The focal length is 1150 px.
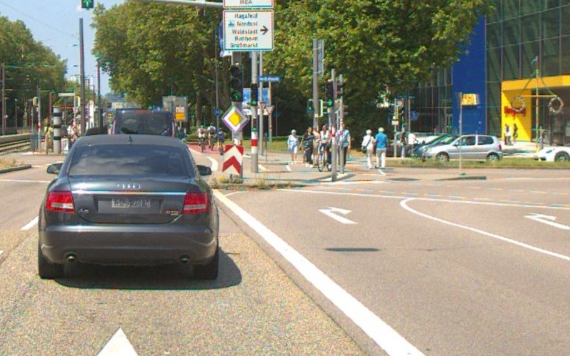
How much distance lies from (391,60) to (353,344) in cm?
7094

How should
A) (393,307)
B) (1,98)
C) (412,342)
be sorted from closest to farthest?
(412,342) → (393,307) → (1,98)

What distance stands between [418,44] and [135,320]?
69.6 metres

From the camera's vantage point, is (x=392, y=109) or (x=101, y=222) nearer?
(x=101, y=222)

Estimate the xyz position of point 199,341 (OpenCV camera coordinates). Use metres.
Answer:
(-0.61, 1.12, 8.32)

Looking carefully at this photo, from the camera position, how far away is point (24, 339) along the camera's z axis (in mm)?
8224

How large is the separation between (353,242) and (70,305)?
6648 millimetres

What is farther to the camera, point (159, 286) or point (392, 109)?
point (392, 109)

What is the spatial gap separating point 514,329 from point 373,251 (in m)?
5.72

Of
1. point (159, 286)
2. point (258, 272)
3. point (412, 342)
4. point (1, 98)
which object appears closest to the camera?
point (412, 342)

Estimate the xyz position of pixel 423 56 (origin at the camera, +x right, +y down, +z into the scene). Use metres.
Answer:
(9.22, -7.78, 78.41)

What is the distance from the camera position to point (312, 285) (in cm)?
1155

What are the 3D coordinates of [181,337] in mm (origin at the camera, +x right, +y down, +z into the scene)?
(-762, 1115, 8484)

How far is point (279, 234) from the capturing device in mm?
16872

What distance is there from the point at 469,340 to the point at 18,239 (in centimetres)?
827

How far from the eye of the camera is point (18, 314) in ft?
31.2

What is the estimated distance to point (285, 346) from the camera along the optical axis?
8.34 m

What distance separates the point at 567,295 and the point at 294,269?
2.94m

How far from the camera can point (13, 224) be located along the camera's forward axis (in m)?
17.8

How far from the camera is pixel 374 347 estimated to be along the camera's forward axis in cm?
827

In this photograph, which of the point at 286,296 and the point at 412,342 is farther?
the point at 286,296

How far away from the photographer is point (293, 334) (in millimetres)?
8734

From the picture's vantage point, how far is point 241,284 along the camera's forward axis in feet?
37.7
